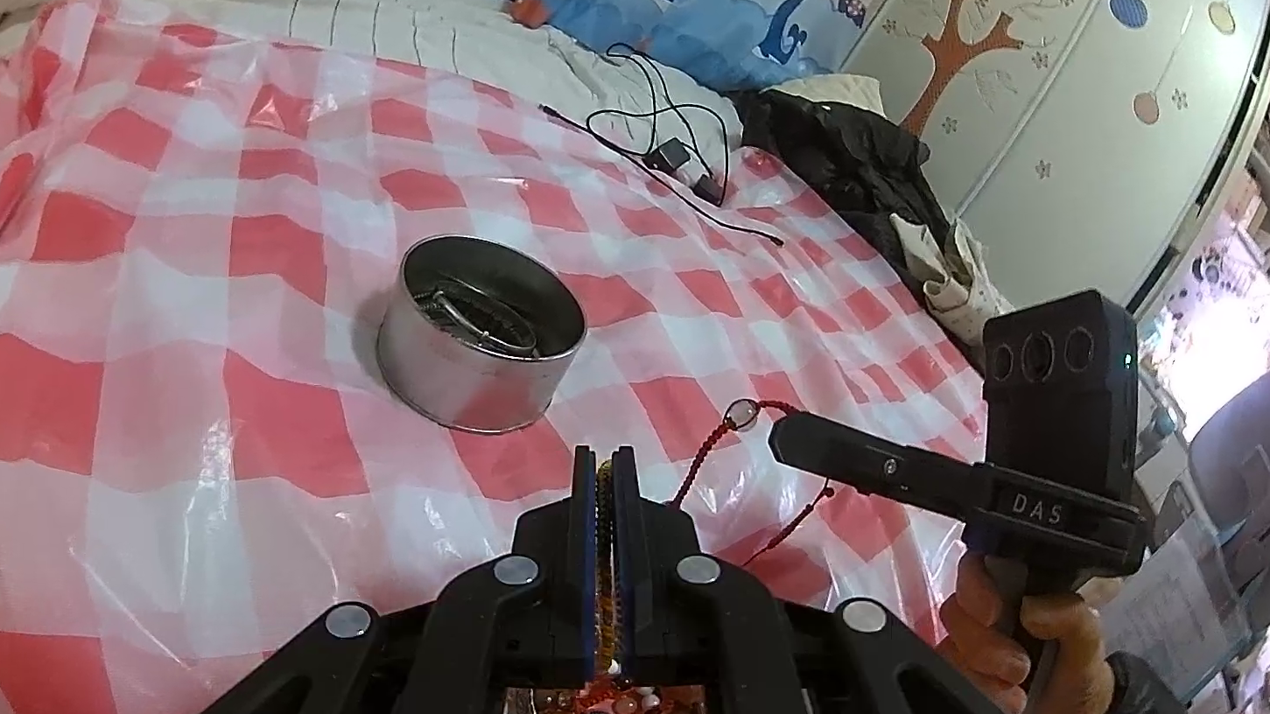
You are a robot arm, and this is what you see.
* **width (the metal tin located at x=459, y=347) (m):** 0.09
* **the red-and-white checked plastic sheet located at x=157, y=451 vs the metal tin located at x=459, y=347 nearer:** red-and-white checked plastic sheet
